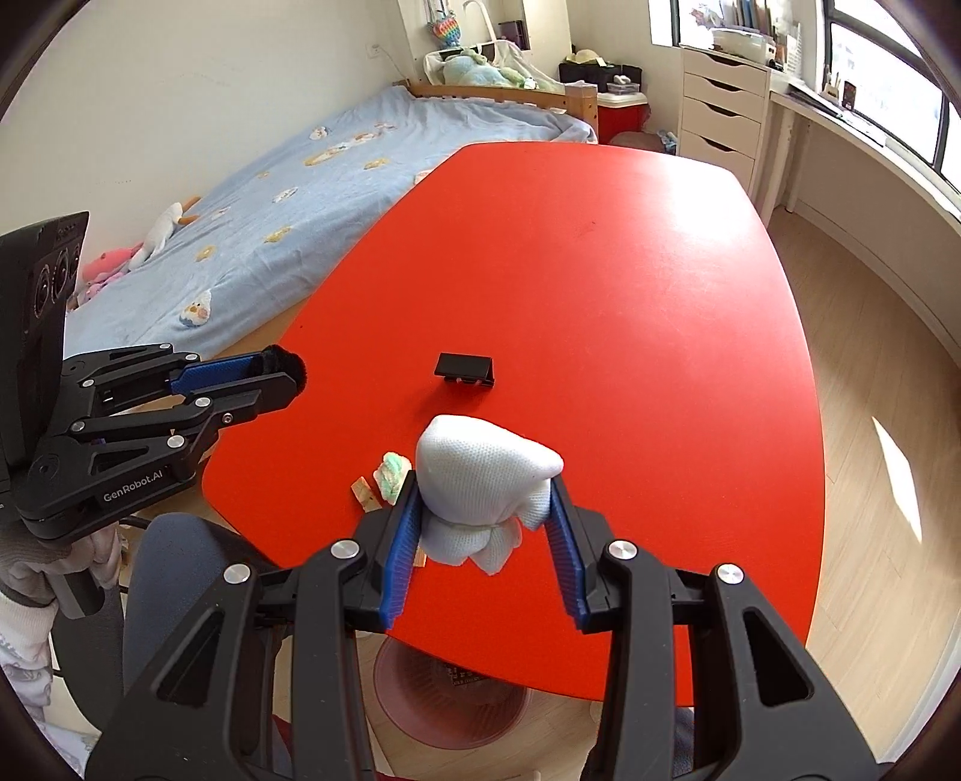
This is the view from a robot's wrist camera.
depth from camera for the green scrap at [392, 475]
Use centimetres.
Looks like 23.3cm.
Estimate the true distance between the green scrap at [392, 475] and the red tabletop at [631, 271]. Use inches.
Approximately 11.3in.
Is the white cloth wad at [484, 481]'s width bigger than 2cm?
yep
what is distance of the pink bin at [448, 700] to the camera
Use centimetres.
It's about 45.7cm away.
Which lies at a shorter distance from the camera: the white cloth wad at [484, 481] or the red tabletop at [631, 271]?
The white cloth wad, by the look of it.
